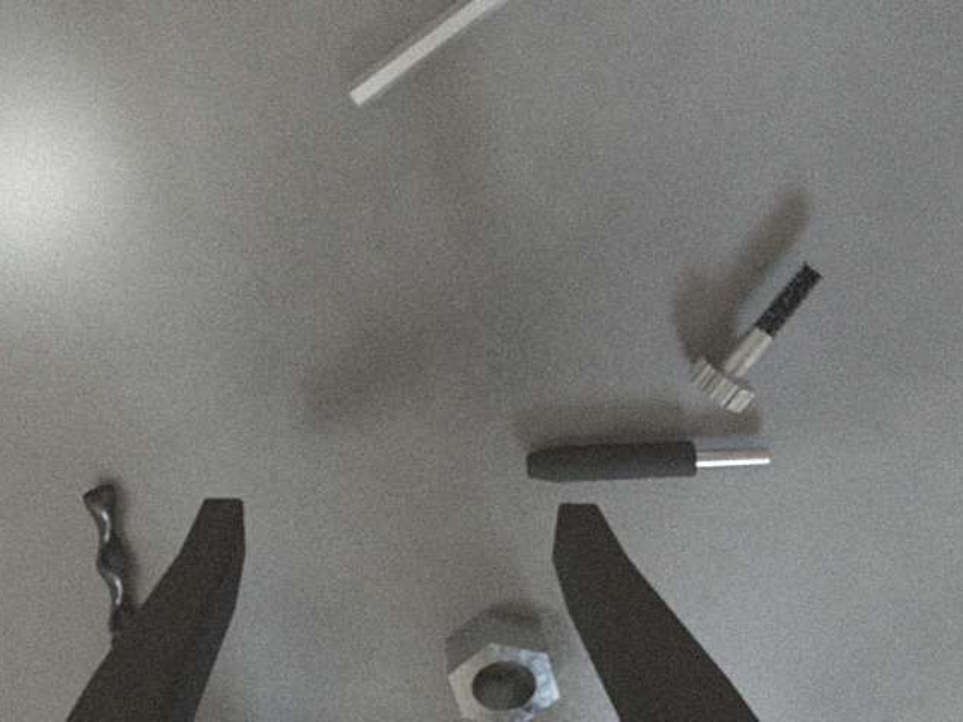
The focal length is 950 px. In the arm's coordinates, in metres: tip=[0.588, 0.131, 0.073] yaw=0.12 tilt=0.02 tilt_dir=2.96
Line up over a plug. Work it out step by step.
Plug: pixel (634, 461)
Going straight down, the gripper lands at: (397, 439)
Offset right in the picture ≈ 0.055 m
Offset up in the picture ≈ 0.000 m
Picture right, in the arm's axes = (cos(yaw), sin(yaw)) = (cos(0.12), sin(0.12)) = (0.993, 0.120)
Picture up, in the arm's axes = (-sin(yaw), cos(yaw)) = (-0.120, 0.993)
Move = offset right × picture right + offset up × picture up = 0.055 × (0.993, 0.120) + 0.000 × (-0.120, 0.993) = (0.055, 0.007) m
Goal = tip + move = (0.588, 0.131) + (0.055, 0.007) = (0.643, 0.138) m
Distance to move = √(0.055² + 0.007²) = 0.055 m
Lined up already (within 0.02 m)? 0.055 ≥ 0.02, so no
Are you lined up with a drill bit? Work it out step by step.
Drill bit: pixel (110, 557)
Going straight down, the gripper lands at: (397, 439)
Offset right in the picture ≈ -0.070 m
Offset up in the picture ≈ -0.033 m
Picture right, in the arm's axes = (cos(yaw), sin(yaw)) = (cos(0.12), sin(0.12)) = (0.993, 0.120)
Picture up, in the arm's axes = (-sin(yaw), cos(yaw)) = (-0.120, 0.993)
Move = offset right × picture right + offset up × picture up = -0.070 × (0.993, 0.120) + (-0.033) × (-0.120, 0.993) = (-0.066, -0.041) m
Goal = tip + move = (0.588, 0.131) + (-0.066, -0.041) = (0.522, 0.090) m
Distance to move = √((-0.066)² + (-0.041)²) = 0.078 m
Lined up (within 0.02 m)? 0.078 ≥ 0.02, so no
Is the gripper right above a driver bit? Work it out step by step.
Driver bit: pixel (419, 48)
Going straight down, the gripper lands at: (397, 439)
Offset right in the picture ≈ 0.001 m
Offset up in the picture ≈ 0.091 m
Picture right, in the arm's axes = (cos(yaw), sin(yaw)) = (cos(0.12), sin(0.12)) = (0.993, 0.120)
Picture up, in the arm's axes = (-sin(yaw), cos(yaw)) = (-0.120, 0.993)
Move = offset right × picture right + offset up × picture up = 0.001 × (0.993, 0.120) + 0.091 × (-0.120, 0.993) = (-0.010, 0.090) m
Goal = tip + move = (0.588, 0.131) + (-0.010, 0.090) = (0.578, 0.221) m
Distance to move = √((-0.010)² + 0.090²) = 0.091 m
Lined up (within 0.02 m)? 0.091 ≥ 0.02, so no
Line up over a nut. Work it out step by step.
Nut: pixel (503, 688)
Going straight down, the gripper lands at: (397, 439)
Offset right in the picture ≈ 0.032 m
Offset up in the picture ≈ -0.072 m
Picture right, in the arm's axes = (cos(yaw), sin(yaw)) = (cos(0.12), sin(0.12)) = (0.993, 0.120)
Picture up, in the arm's axes = (-sin(yaw), cos(yaw)) = (-0.120, 0.993)
Move = offset right × picture right + offset up × picture up = 0.032 × (0.993, 0.120) + (-0.072) × (-0.120, 0.993) = (0.040, -0.068) m
Goal = tip + move = (0.588, 0.131) + (0.040, -0.068) = (0.628, 0.063) m
Distance to move = √(0.040² + (-0.068)²) = 0.079 m
Lined up already (within 0.02 m)? 0.079 ≥ 0.02, so no
